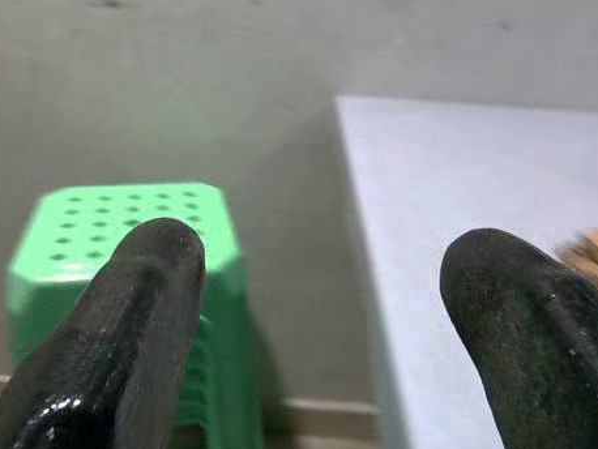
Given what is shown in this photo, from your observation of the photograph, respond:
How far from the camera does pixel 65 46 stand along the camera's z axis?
0.810 meters

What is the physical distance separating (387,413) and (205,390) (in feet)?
1.530

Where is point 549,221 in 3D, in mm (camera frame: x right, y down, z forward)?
(196, -3, 418)

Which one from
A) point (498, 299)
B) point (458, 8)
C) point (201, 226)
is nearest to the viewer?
point (498, 299)

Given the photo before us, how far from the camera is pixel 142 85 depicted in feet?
2.731

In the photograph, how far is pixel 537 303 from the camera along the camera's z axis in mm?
73

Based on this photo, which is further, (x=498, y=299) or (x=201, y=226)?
(x=201, y=226)

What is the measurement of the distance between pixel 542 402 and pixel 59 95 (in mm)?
902

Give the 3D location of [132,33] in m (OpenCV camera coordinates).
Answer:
(-0.259, -0.297, 0.806)

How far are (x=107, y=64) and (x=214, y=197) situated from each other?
11.20 inches

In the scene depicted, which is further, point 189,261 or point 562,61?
point 562,61

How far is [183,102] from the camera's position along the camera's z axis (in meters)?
0.843

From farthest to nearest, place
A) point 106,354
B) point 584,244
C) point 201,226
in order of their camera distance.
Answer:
point 201,226 > point 584,244 > point 106,354

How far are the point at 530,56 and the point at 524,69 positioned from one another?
22 millimetres

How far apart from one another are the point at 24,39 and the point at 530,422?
921 mm

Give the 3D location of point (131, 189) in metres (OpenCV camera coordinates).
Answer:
(-0.247, -0.051, 0.772)

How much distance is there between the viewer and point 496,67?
848 millimetres

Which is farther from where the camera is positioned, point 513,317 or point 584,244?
point 584,244

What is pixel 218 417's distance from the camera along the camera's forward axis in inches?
26.27

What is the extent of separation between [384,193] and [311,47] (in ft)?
1.511

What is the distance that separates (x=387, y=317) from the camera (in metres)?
0.280

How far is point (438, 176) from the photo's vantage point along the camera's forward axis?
490 millimetres

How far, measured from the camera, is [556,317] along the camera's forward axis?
0.228 feet
